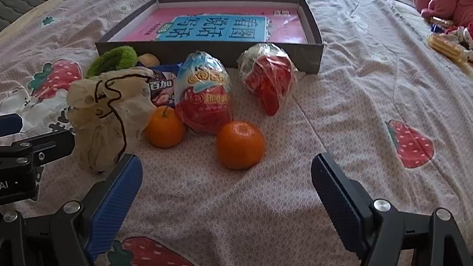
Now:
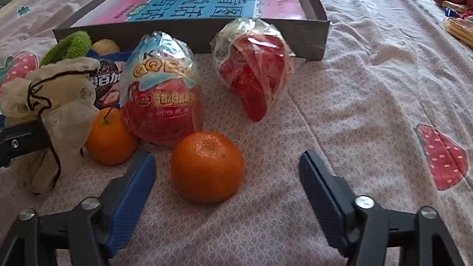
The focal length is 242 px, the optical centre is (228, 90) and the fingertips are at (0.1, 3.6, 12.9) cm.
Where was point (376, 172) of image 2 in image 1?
[355, 150]
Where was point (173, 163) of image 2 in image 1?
[218, 141]
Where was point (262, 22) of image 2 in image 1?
[274, 46]
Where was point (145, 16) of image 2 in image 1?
[173, 34]
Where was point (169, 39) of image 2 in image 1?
[210, 58]
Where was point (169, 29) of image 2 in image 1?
[203, 48]
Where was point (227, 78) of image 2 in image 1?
[252, 86]
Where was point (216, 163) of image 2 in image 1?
[249, 139]
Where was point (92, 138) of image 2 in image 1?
[151, 128]
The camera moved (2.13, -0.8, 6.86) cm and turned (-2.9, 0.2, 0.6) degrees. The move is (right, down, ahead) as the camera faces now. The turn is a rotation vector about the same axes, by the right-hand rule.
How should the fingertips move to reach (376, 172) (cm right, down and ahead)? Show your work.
Same point in image 1: (355, 150)
Lens distortion: too large to triangulate
Depth ≈ 12.3 cm
Right of the camera ≈ 9.1 cm
Down from the camera ≈ 5.0 cm
From the fingertips = (right, down, depth) - fingertips = (9.1, 5.0, 12.3) - (0.1, 3.6, 12.9) = (9.0, 1.4, -0.6) cm
Would closing now pinch that exact spot? no
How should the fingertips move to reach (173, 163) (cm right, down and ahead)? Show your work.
Same point in image 1: (218, 141)
Lens distortion: small
Without the rotation = (218, 141) rotated by (2.9, -0.2, -0.6) degrees = (218, 128)
Parallax in x = 218 - 173 = 45 px
Pixels from centre = 218 - 228 = -10 px
Depth = (focal length · move right - pixels from centre · move ahead) / parallax = (242 · 2.13 - (-10) · 6.86) / 45 = (515.46 - (-68.6)) / 45 = 584.06 / 45 = 13.0 cm
Right of the camera ≈ -3.1 cm
Down from the camera ≈ 4.1 cm
From the fingertips = (right, down, depth) - fingertips = (-3.1, 4.1, 13.0) - (0.1, 3.6, 12.9) = (-3.2, 0.5, 0.1) cm
Would closing now pinch that exact spot? maybe
